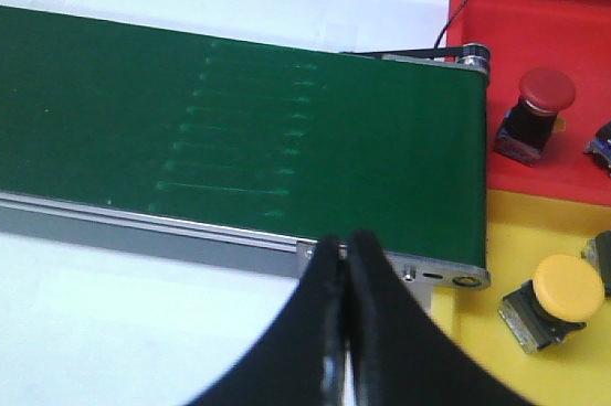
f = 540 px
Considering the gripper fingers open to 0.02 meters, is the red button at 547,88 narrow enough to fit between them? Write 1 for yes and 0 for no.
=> 0
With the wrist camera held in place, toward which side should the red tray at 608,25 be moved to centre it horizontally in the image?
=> left
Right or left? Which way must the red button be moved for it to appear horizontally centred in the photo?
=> left
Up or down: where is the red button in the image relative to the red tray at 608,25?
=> down
